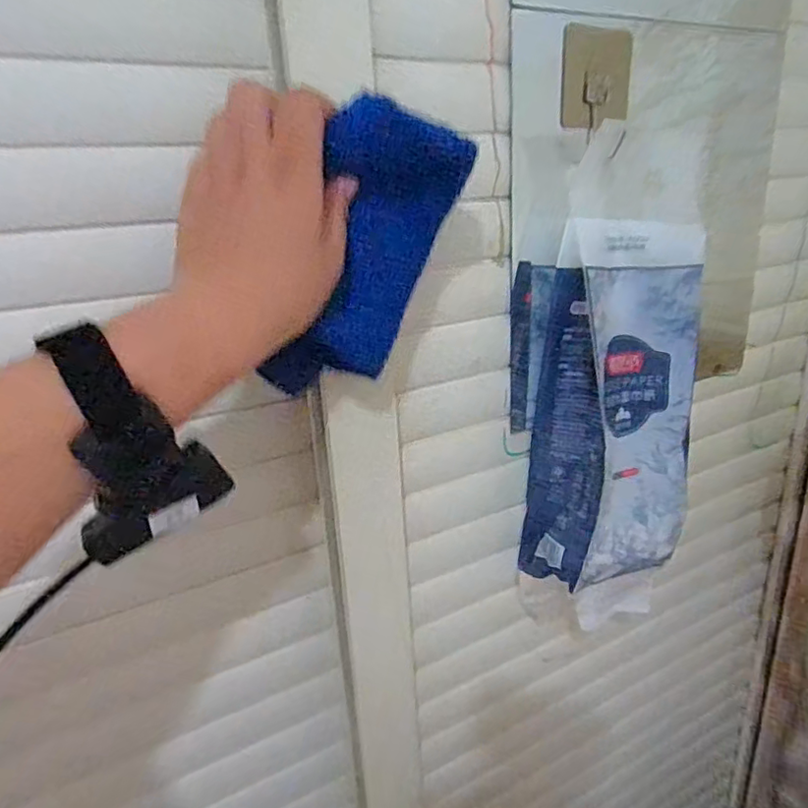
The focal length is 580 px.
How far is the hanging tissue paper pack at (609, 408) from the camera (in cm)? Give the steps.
Edges: (619, 120), (589, 631)
Actual size: about 41.9 cm
Size in pixels = sqrt((619 - 589)^2 + (631 - 120)^2) = 512 px
Depth = focal length * actual size / size in pixels = 580 * 41.9 / 512 = 47.5 cm
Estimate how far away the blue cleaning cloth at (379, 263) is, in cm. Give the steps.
Edges: (413, 113), (289, 393)
Actual size: about 17.7 cm
Size in pixels = sqrt((413 - 289)^2 + (393 - 113)^2) = 306 px
Depth = focal length * actual size / size in pixels = 580 * 17.7 / 306 = 33.5 cm
